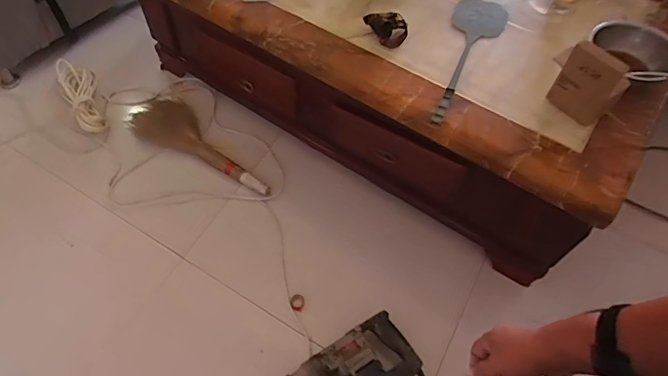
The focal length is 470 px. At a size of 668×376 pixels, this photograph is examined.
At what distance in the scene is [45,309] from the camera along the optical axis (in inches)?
51.41

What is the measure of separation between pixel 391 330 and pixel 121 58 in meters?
1.456

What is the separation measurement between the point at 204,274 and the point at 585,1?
50.60 inches

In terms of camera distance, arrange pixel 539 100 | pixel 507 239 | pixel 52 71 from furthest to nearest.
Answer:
pixel 52 71 → pixel 507 239 → pixel 539 100

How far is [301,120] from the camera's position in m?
1.472

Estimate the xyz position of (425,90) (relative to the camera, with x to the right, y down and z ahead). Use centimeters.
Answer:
(22.0, -23.9, 116.6)

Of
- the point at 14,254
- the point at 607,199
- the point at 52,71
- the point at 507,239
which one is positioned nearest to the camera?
the point at 607,199

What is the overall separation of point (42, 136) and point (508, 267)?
1574 mm

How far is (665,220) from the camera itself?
1.478 m

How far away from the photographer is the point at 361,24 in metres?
1.261

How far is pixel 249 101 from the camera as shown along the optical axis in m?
1.540

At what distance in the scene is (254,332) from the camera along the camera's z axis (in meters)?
1.306

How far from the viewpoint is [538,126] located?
113.8 cm

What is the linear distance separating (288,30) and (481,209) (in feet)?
2.322

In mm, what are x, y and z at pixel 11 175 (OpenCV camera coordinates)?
(-1135, -43, 1543)

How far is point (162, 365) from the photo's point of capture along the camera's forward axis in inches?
49.92

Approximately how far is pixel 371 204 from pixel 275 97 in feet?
1.583

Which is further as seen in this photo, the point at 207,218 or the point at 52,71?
the point at 52,71

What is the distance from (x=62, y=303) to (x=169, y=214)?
0.395 meters

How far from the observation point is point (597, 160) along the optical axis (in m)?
1.065

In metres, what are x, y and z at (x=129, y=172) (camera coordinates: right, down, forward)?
(-0.690, -0.052, 1.519)

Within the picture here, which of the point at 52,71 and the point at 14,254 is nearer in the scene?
the point at 14,254

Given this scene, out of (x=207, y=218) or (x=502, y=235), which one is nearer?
(x=502, y=235)
